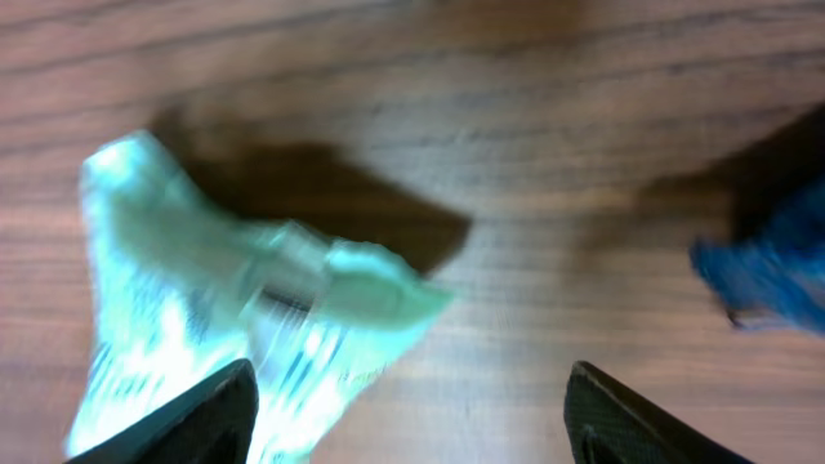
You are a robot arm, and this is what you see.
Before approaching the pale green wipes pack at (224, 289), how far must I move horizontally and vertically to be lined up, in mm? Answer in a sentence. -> In the wrist camera view, aligning the jaws with the pale green wipes pack at (224, 289) takes a move of 43mm left and 18mm up.
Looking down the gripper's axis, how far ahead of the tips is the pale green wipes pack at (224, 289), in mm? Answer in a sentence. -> Along where the gripper points, the separation between its tips and the pale green wipes pack at (224, 289) is 11mm.
